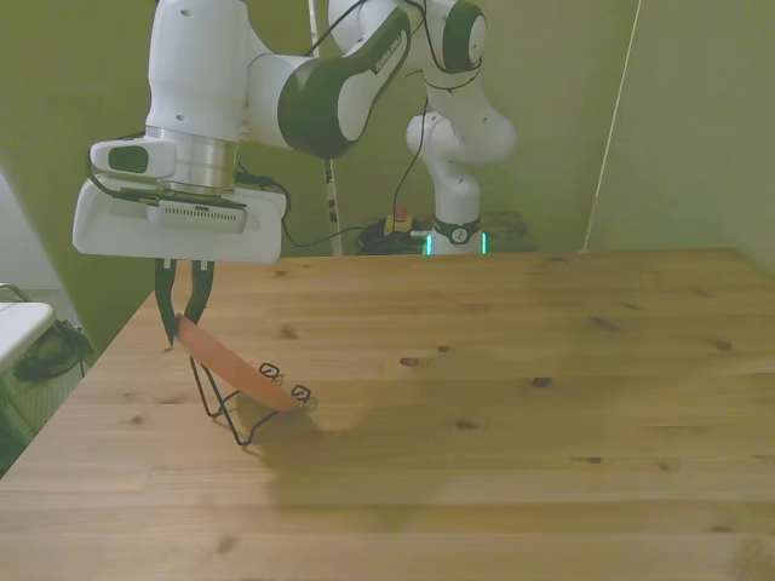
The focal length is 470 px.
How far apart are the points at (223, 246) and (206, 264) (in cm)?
2.7
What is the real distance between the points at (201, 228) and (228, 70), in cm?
15.3
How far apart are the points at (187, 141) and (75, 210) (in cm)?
11.6
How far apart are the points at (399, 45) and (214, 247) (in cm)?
31.9
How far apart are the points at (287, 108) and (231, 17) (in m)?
0.088
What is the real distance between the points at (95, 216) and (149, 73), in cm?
13.9
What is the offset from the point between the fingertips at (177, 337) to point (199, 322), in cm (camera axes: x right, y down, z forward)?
2.6, -1.6, -0.4
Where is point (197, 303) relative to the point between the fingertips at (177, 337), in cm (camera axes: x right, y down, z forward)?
2.7, -3.8, -1.1
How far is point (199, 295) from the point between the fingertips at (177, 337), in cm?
5.6
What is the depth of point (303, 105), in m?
0.446
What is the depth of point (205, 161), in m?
0.442
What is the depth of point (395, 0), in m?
0.576
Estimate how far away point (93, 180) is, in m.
0.418
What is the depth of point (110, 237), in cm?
44.4
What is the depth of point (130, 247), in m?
0.455
